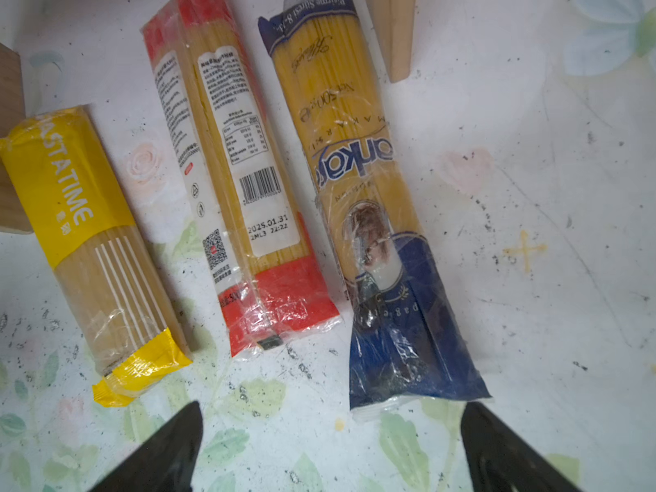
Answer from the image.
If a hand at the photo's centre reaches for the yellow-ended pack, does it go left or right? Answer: Left
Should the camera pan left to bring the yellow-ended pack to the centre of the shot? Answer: Yes
